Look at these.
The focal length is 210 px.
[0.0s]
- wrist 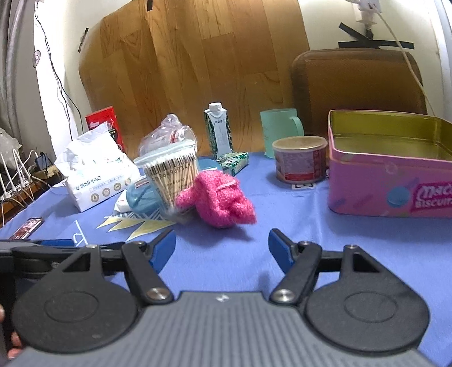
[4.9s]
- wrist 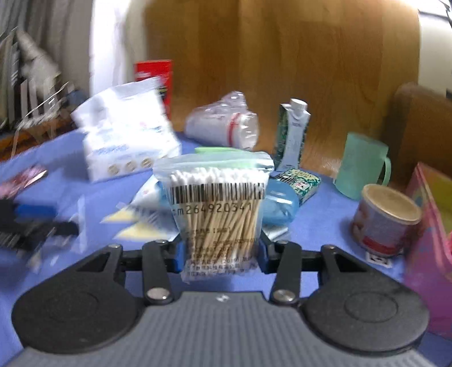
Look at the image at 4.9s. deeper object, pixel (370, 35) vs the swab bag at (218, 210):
pixel (370, 35)
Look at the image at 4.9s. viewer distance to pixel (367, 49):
0.289 metres
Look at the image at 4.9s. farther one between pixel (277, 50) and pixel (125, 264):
pixel (277, 50)
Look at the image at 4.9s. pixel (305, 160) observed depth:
0.454 metres
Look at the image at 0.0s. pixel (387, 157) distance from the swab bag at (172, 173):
0.239 metres
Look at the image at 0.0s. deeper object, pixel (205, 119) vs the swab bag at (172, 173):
pixel (205, 119)
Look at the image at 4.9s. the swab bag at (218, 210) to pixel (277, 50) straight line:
0.438 metres
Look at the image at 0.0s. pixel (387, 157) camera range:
0.158 metres
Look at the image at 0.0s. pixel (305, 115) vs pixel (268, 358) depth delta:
0.424 metres
